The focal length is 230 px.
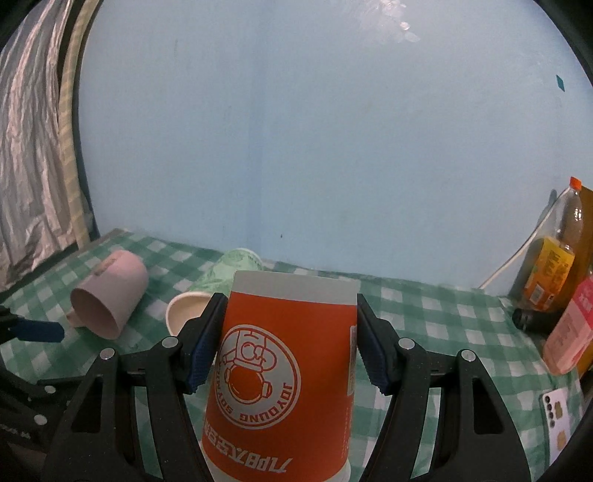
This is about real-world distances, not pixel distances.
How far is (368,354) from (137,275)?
260mm

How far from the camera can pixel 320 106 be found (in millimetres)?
265

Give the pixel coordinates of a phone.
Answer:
(556,415)

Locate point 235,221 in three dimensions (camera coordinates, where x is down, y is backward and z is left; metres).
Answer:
(-0.033, -0.367, 0.087)

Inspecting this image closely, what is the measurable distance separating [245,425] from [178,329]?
5.86 inches

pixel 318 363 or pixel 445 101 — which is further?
pixel 445 101

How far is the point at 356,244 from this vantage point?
33.5 cm

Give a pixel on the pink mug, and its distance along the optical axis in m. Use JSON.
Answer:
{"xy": [108, 297], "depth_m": 0.172}

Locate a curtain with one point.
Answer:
(33, 167)

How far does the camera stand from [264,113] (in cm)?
28.5

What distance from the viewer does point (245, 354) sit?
0.268ft

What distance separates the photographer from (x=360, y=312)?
0.315ft

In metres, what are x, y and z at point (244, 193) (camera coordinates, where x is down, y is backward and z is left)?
(-0.074, -0.344, 0.067)

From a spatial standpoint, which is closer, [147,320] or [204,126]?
[147,320]

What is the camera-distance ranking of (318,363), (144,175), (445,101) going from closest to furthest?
(318,363) < (445,101) < (144,175)

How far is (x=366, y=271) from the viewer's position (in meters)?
0.35

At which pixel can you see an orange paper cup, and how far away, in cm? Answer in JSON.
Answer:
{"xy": [282, 371], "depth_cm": 7.7}

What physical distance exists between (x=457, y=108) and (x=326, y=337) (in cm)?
33.7

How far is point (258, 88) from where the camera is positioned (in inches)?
10.66

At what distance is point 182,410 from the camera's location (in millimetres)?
46

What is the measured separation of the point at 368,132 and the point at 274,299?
26.4 cm
